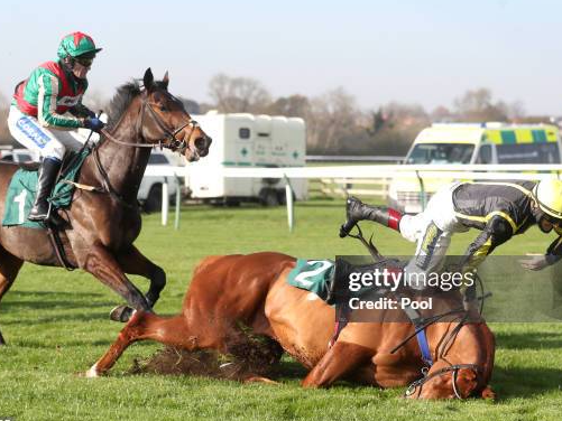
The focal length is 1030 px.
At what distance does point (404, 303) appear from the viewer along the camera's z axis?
5.81 meters

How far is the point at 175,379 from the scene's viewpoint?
6208mm

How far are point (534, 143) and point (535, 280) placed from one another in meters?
21.2

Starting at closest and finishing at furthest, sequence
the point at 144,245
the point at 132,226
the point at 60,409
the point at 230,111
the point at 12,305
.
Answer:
the point at 60,409
the point at 132,226
the point at 12,305
the point at 144,245
the point at 230,111

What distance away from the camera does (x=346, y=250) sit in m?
16.1

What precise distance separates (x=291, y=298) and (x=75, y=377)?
1.41 metres

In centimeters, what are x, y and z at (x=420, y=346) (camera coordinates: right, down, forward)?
(77, 76, 575)

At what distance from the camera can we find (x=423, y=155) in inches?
1020

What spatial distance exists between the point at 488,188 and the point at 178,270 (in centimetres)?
813

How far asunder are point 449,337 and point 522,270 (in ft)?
3.19

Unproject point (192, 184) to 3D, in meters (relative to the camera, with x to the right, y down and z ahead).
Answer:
(-2.54, -0.76, 29.61)

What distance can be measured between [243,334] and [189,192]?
78.3 feet

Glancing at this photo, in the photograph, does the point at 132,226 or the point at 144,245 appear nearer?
the point at 132,226

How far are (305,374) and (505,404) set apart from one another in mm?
1441

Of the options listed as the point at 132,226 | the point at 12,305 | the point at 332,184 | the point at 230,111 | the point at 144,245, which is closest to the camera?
the point at 132,226

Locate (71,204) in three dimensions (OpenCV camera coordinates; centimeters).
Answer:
(-155, -5, 762)

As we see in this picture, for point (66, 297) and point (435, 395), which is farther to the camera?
point (66, 297)

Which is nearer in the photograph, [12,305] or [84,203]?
[84,203]

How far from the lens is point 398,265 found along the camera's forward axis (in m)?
6.02

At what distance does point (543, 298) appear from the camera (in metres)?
6.30

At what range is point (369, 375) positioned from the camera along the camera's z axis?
19.5ft

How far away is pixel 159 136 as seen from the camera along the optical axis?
7683mm

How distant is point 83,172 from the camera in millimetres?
7760
